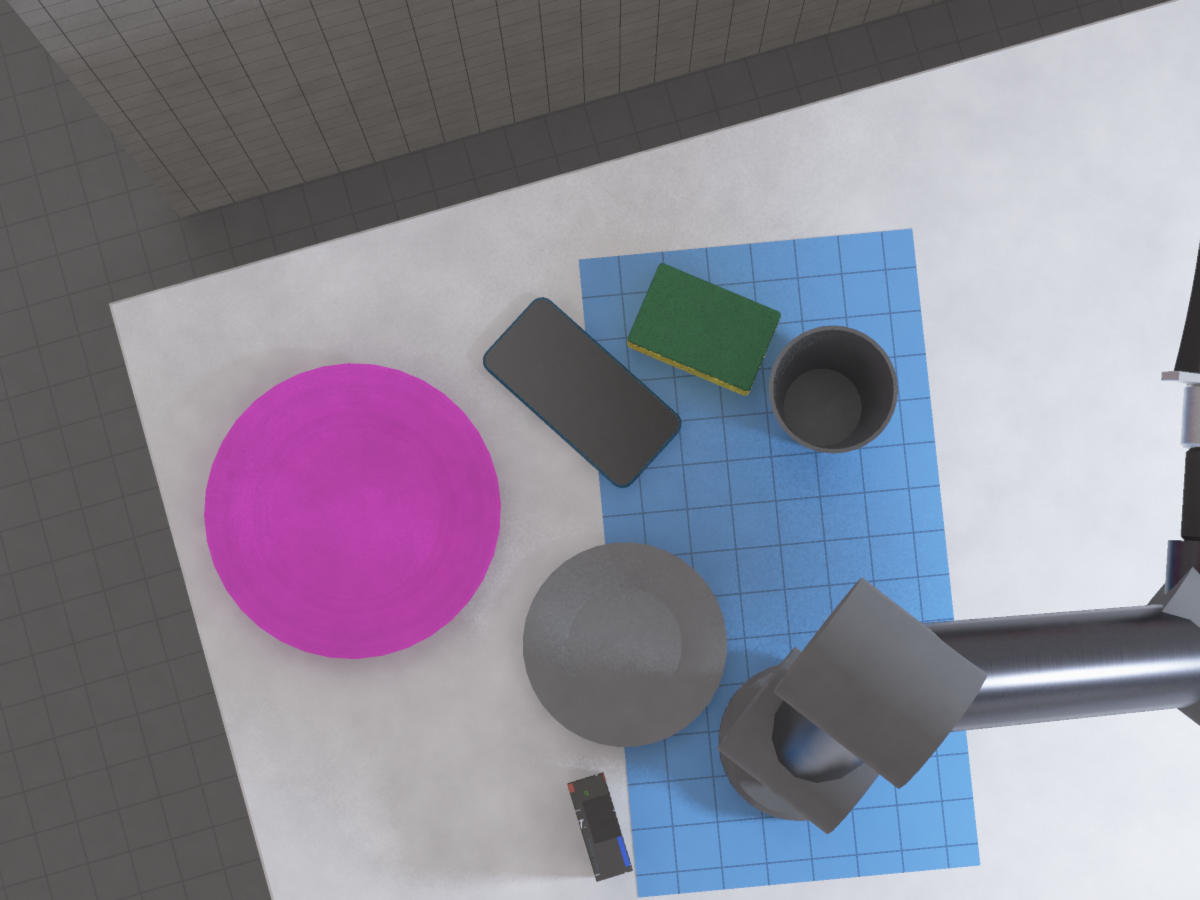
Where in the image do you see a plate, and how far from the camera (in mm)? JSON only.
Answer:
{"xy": [352, 511], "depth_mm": 2048}

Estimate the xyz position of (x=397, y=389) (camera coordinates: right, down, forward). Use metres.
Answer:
(-0.149, -0.044, 2.042)

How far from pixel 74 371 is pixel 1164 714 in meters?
1.308

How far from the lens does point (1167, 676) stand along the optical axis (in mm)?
1732

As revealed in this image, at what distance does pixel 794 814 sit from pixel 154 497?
1082 mm

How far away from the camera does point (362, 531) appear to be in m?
2.046

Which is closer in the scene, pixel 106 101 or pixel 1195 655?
pixel 1195 655

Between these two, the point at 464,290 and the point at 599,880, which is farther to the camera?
the point at 464,290

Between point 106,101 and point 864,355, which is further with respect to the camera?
point 106,101

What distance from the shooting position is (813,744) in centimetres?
174.2

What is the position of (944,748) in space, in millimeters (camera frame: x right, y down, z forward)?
(251, 218, 2030)

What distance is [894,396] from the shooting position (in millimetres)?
1952

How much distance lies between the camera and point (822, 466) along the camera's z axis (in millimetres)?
2053

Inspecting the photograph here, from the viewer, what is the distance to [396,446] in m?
2.053

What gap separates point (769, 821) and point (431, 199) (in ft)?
3.499

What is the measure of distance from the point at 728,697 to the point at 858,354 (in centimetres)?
26.9

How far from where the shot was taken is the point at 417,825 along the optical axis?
202.7 centimetres

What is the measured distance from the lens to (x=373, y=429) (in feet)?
6.739

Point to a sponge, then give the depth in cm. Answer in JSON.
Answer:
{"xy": [703, 329], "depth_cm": 203.1}
